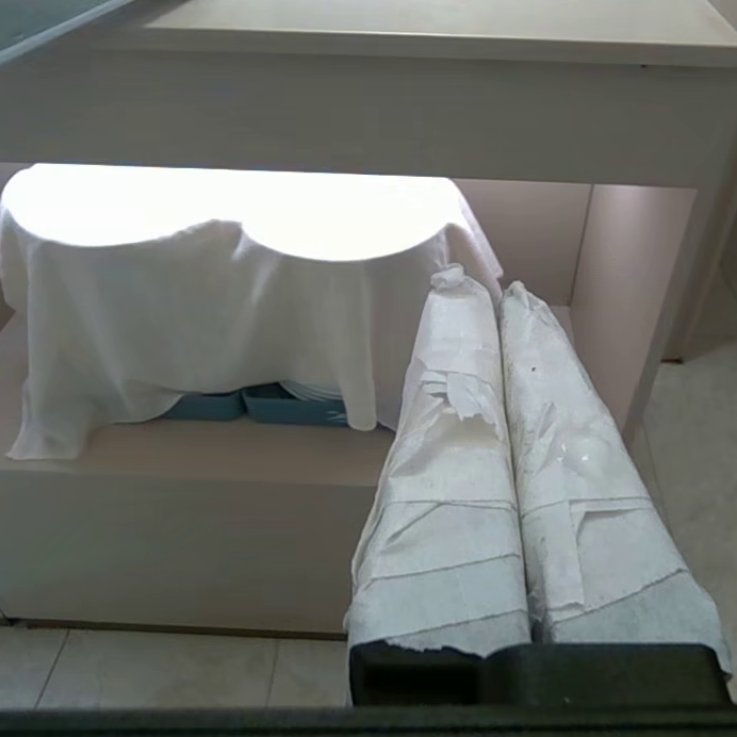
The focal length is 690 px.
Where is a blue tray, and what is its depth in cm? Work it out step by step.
Position in the image: (198, 405)
Edges: (168, 410), (244, 405)
Size in the image = √((244 - 168)² + (410 - 405)²) = 76 px
Actual size ≈ 9.6 cm
Distance = focal length × actual size / size in the image = 690 × 9.6 / 76 = 87.2 cm
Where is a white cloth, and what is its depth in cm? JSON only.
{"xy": [202, 280], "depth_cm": 75.6}
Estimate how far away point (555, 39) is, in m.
0.464
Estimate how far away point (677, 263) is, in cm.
59.0
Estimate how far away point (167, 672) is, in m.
1.054
